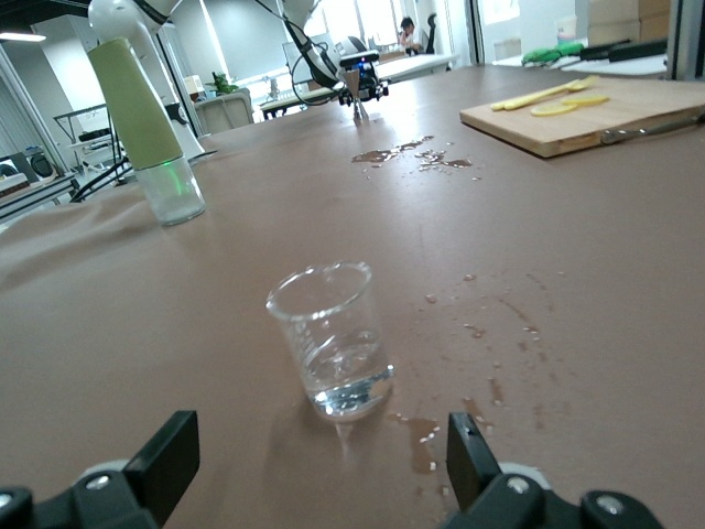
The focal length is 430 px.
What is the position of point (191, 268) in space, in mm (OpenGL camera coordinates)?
(-163, -2, -423)

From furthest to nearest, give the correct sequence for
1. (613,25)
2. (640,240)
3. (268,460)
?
(613,25) > (640,240) > (268,460)

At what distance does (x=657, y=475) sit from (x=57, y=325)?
434mm

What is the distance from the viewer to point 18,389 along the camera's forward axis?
0.292 meters

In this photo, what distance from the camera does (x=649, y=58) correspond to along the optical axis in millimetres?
894

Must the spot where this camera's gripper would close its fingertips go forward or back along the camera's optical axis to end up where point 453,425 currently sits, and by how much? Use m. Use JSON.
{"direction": "back", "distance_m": 0.023}

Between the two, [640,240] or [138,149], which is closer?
[640,240]

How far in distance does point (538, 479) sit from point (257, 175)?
71.3 centimetres

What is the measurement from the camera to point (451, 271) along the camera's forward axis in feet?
0.967

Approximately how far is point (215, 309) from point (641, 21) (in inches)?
47.07

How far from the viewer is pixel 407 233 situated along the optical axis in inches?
14.63

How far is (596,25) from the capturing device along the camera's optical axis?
119.8 cm

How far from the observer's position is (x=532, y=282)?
260 millimetres

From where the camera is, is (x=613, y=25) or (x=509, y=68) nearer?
(x=613, y=25)

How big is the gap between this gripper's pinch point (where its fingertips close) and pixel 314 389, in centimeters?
3.6

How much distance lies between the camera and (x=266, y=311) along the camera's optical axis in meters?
0.307

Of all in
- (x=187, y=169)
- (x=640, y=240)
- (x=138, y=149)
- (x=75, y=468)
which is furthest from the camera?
(x=187, y=169)

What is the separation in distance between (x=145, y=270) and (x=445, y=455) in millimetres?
387

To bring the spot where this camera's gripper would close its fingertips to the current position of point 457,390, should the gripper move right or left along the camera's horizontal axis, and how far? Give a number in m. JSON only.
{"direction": "right", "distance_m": 0.058}

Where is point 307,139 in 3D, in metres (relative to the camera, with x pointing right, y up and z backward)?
(-0.110, 0.296, -0.993)

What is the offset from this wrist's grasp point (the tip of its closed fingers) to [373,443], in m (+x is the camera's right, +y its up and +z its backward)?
(0.019, -0.016, -0.018)

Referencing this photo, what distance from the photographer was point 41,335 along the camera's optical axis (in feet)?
1.196

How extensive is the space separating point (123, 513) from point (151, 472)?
28mm

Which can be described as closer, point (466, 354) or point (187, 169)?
point (466, 354)

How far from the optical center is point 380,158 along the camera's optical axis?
0.650m

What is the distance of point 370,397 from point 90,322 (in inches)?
11.29

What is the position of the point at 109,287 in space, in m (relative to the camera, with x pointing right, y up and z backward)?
(-0.250, -0.021, -0.431)
